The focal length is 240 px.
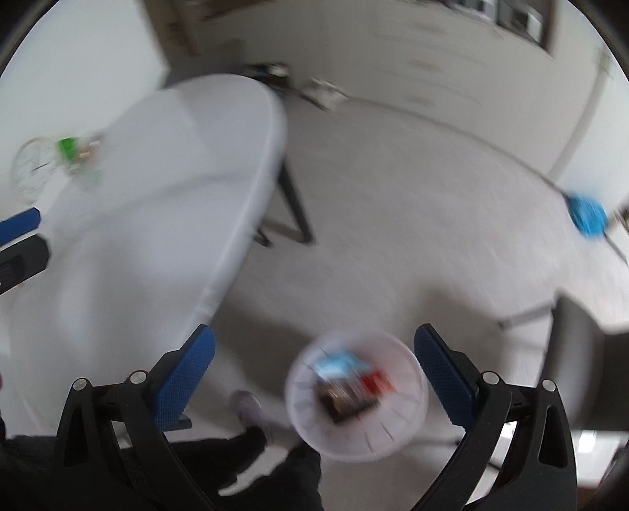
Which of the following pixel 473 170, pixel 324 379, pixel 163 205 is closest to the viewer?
pixel 163 205

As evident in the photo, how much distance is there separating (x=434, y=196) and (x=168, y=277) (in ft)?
4.15

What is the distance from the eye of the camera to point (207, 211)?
0.973 ft

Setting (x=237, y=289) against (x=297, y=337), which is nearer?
(x=297, y=337)

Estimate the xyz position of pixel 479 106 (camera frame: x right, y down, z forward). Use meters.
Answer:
(1.121, -1.030, 1.092)

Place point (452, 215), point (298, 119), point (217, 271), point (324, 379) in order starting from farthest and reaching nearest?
1. point (298, 119)
2. point (452, 215)
3. point (324, 379)
4. point (217, 271)

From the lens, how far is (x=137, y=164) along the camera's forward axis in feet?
1.32

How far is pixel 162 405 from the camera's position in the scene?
0.195 ft

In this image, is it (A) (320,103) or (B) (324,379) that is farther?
(A) (320,103)

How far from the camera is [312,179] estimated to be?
1.28 meters

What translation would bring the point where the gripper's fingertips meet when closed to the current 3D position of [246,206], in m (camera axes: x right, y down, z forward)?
(-0.084, -0.103, 0.162)

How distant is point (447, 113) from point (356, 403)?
71.59 inches

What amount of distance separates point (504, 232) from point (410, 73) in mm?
1200

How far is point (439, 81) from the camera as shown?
112.2 cm

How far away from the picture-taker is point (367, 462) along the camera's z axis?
662 mm

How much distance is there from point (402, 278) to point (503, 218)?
30.13 inches

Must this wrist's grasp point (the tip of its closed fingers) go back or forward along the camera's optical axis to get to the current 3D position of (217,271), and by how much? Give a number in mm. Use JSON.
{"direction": "forward", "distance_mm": 126}

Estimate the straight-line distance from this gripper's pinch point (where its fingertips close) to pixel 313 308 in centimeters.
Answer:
85.4

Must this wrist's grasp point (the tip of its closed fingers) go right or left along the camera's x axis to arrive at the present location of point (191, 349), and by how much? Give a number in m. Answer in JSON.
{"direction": "left", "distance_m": 0.052}

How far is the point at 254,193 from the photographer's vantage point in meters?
0.30

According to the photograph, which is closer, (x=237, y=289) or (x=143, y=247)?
(x=143, y=247)

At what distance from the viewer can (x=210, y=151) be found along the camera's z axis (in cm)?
36.2

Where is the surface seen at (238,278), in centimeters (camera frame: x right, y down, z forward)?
(-34.1, 8.8, 106.8)

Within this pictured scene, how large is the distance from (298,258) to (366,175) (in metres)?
0.60

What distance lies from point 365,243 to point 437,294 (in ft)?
1.30

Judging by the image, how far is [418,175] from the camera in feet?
4.00

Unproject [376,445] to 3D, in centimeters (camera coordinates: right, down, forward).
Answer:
(11.8, 34.3, 33.8)
